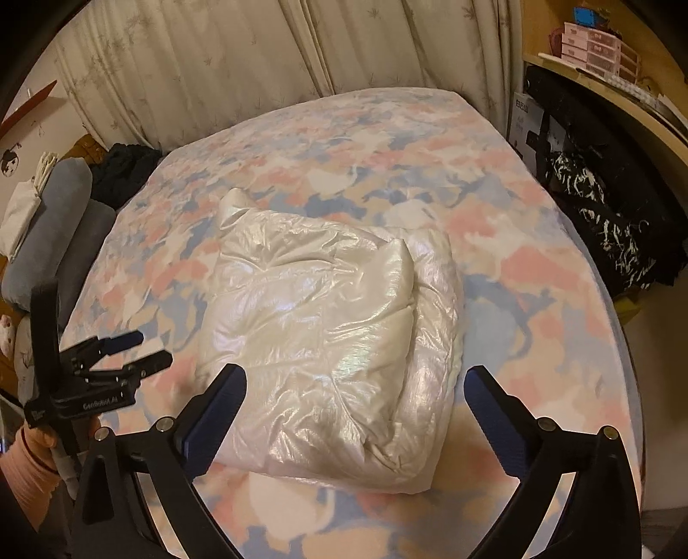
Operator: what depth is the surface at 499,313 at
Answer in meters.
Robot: About 0.372 meters.
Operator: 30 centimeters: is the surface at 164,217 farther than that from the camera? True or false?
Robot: True.
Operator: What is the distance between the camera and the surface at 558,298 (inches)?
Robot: About 14.2 inches.
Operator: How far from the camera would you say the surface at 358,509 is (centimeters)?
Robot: About 24.4 centimeters.
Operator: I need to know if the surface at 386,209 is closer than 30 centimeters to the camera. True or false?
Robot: False.
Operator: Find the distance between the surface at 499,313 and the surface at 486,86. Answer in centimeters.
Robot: About 124.0 centimeters.
